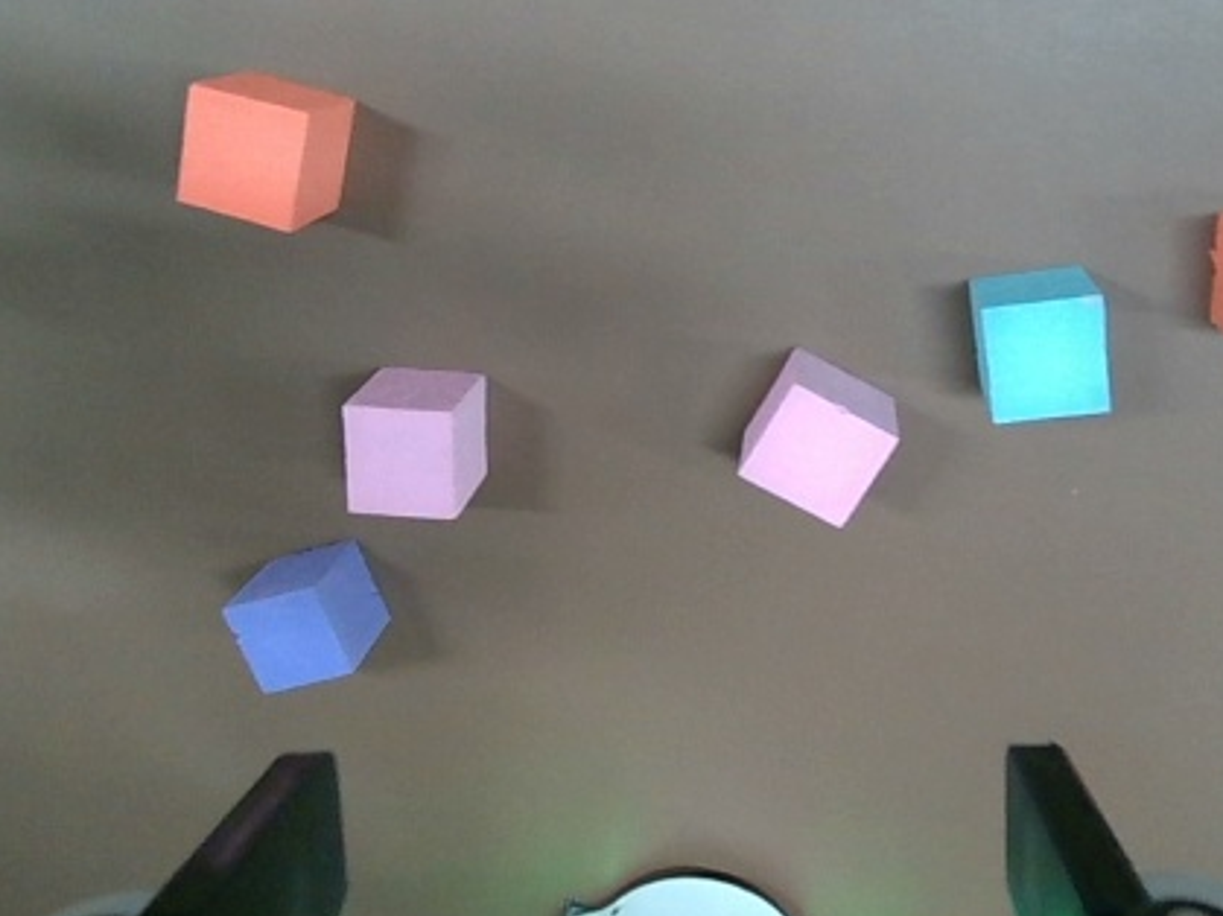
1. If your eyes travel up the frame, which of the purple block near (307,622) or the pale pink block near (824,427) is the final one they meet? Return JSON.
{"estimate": "the pale pink block"}
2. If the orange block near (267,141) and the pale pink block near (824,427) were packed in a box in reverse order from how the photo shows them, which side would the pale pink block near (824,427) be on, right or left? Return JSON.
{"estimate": "left"}
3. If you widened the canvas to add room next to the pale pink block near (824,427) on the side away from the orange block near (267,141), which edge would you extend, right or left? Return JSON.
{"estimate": "right"}
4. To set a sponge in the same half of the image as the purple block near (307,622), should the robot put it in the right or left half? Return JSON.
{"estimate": "left"}
